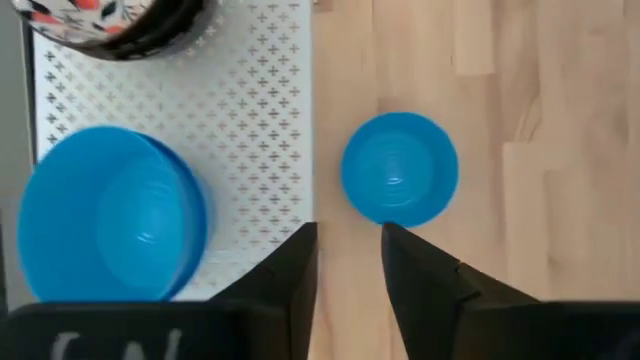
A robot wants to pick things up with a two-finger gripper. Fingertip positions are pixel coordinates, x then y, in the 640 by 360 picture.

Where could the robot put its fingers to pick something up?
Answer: [[67, 128], [129, 188]]

